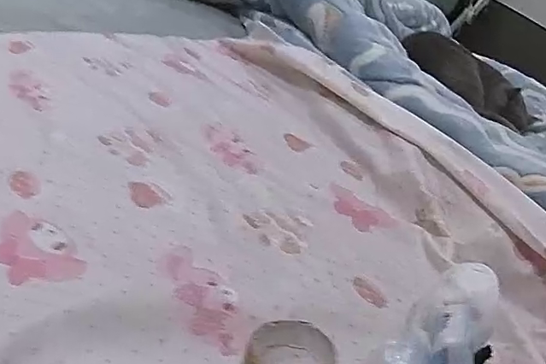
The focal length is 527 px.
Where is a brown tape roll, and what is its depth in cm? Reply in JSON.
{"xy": [289, 360], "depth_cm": 26.1}
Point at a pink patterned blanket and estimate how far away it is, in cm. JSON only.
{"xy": [104, 219], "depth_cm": 33.2}
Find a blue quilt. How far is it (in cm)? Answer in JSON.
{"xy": [327, 13], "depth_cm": 65.7}
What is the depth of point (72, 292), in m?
0.28
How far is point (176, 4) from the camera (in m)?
0.85
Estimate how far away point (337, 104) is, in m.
0.55
